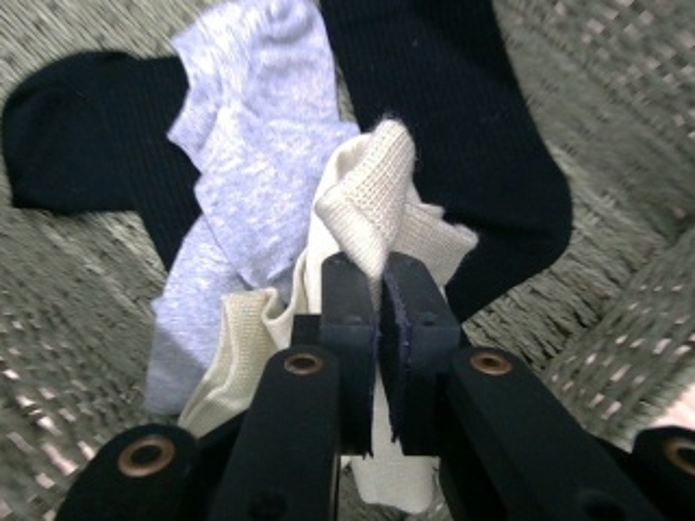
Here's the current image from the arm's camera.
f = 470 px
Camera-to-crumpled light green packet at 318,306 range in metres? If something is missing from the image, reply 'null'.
null
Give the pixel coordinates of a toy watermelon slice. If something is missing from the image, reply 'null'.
null
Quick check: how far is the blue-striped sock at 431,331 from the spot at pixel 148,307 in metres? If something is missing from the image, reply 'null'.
null
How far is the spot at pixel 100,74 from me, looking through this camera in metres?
0.202 meters.
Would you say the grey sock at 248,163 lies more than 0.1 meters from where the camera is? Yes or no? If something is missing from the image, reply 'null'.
Yes.
